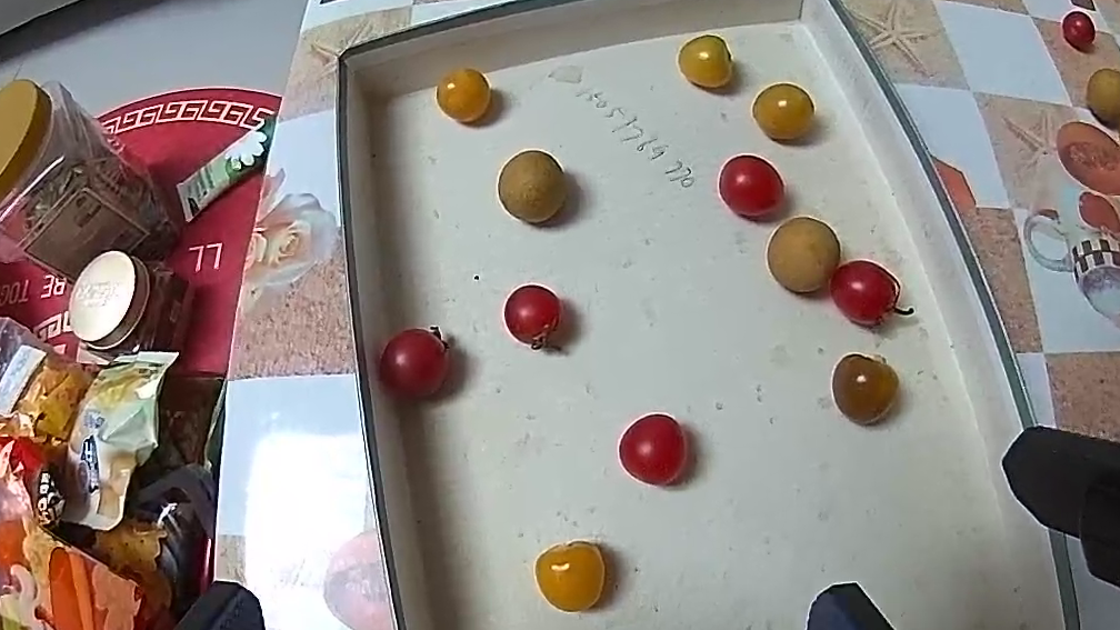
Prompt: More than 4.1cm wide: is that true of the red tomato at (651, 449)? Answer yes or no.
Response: No

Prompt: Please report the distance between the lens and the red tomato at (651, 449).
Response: 20.6cm

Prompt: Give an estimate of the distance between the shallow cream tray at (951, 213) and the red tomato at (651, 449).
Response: 13.4cm

